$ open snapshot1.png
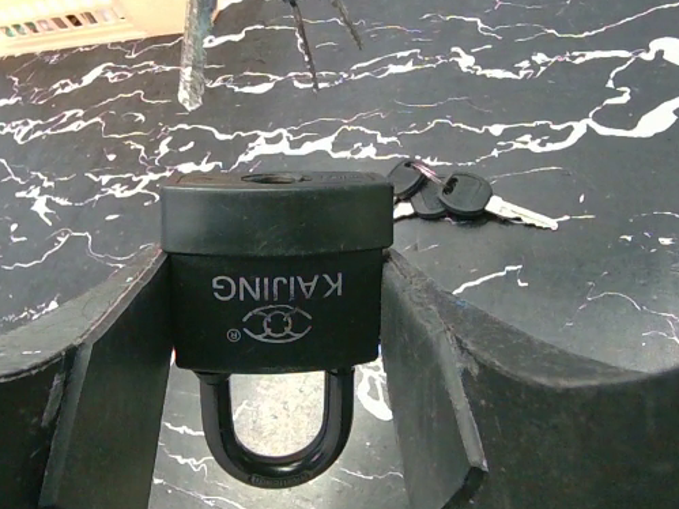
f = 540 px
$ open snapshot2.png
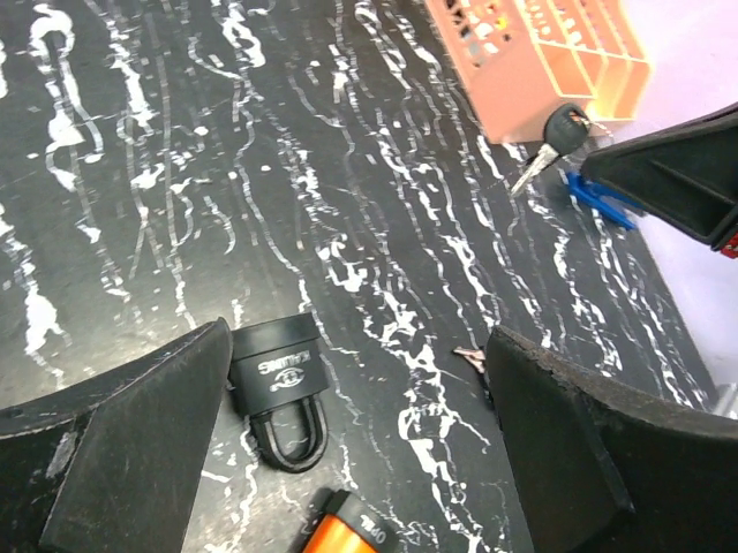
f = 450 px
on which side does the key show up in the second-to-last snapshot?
Right.
